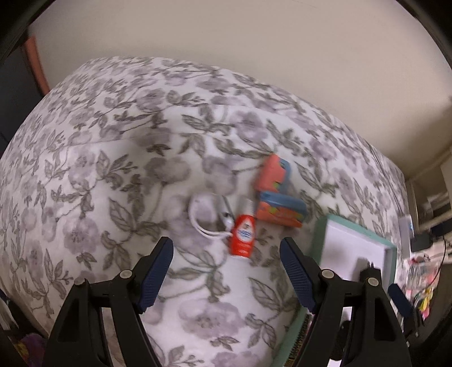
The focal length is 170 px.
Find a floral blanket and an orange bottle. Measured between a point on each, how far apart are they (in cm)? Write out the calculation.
Floral blanket: at (102, 170), depth: about 21.9 cm
Orange bottle: at (243, 232), depth: about 20.0 cm
Offset in the image plane: about 22.7 cm
Depth offset = 21.9 - 20.0 = 1.9 cm
Straight-line distance = sqrt(offset in the image plane^2 + depth offset^2) = sqrt(22.7^2 + 1.9^2) = 22.8 cm
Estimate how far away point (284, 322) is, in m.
0.177
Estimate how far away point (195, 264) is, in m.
0.195
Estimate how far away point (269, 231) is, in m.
0.225
